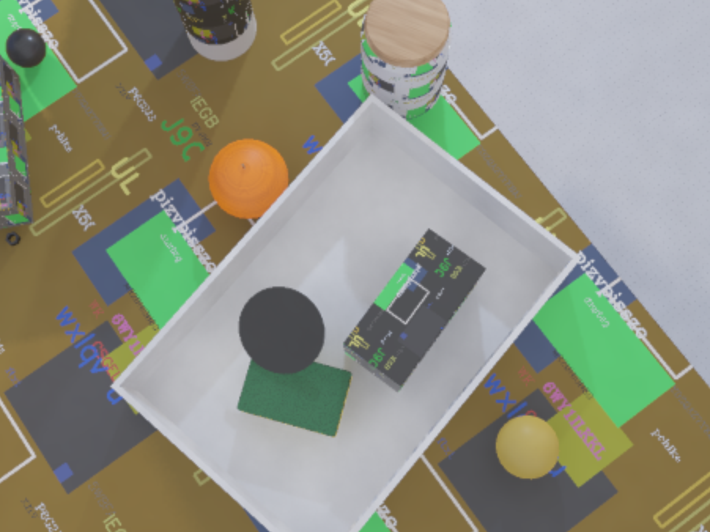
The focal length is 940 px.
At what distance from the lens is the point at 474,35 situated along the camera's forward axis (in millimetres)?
1868

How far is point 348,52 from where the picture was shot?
1.023 meters

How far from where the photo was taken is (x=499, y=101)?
1839mm

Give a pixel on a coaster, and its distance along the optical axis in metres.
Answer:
(281, 329), 0.899 metres

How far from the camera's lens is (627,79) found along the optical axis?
1.845 m

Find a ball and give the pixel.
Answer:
(25,48)

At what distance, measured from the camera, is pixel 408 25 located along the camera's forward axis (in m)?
0.870

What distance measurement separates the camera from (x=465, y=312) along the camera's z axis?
0.960 metres

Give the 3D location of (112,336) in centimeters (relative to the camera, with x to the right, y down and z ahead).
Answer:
(-24.9, 7.2, 96.3)

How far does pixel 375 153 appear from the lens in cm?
99.6

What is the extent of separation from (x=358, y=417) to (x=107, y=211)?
34.1 cm

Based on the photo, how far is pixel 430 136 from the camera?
100.2cm

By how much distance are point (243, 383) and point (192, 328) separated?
0.077 meters

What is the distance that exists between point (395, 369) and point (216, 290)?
0.200 m

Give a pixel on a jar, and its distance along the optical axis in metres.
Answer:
[405,49], 0.865 metres

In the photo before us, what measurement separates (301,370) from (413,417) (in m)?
0.126

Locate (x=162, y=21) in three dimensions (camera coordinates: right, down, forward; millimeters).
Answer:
(-214, -273, 1034)
